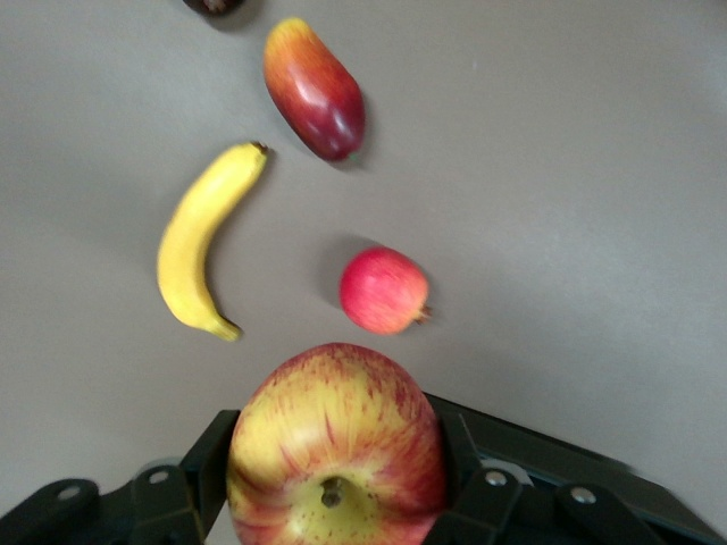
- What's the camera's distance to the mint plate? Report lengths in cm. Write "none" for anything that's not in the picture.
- none
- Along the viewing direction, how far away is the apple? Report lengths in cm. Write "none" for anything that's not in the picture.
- The apple has a depth from the camera of 12.1 centimetres.
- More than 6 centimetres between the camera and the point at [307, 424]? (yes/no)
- Yes.
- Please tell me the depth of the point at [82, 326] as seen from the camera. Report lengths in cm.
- The distance between the lens and the point at [82, 326] is 44.6 centimetres.
